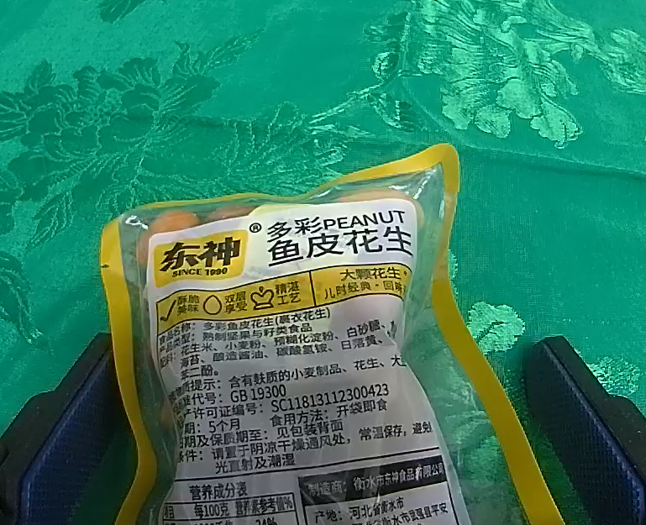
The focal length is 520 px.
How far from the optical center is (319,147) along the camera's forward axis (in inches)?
6.00

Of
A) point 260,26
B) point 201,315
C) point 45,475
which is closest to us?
point 45,475

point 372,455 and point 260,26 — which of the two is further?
point 260,26

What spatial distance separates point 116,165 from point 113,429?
0.084m

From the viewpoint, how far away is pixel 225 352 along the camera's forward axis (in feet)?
0.314

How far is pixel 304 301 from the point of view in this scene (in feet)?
0.332

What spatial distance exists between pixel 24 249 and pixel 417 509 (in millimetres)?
126

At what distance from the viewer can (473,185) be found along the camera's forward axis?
5.65 inches

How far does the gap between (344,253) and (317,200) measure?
0.061ft

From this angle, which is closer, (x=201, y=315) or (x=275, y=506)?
(x=275, y=506)

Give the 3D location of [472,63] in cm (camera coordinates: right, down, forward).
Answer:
(5.5, -7.1, 17.2)

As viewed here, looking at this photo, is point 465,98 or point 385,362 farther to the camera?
point 465,98

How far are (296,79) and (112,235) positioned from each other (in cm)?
8.5

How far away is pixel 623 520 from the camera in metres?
0.067

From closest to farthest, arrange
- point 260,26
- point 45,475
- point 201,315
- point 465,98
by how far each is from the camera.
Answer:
point 45,475 → point 201,315 → point 465,98 → point 260,26

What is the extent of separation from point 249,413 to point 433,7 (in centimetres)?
17.7

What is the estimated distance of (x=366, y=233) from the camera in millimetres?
111

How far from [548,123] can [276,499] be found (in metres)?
0.141

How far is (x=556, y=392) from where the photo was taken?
98 mm

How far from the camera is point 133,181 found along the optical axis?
0.487 ft

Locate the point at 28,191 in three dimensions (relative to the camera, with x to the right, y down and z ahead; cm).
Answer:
(-9.5, -2.1, 14.7)

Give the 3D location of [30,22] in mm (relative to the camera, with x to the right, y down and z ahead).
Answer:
(-141, -111, 200)

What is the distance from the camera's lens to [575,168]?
0.146 metres
